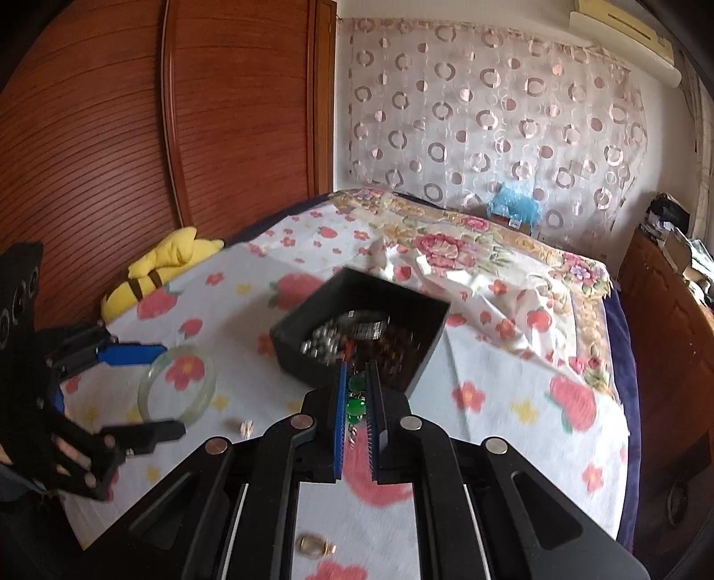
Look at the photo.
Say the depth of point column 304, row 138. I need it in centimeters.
110.9
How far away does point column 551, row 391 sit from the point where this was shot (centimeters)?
23.7
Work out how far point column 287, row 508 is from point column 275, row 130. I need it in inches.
47.8
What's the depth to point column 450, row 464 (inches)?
2.4
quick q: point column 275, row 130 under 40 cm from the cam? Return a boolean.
false
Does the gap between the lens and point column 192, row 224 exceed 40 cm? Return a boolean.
true
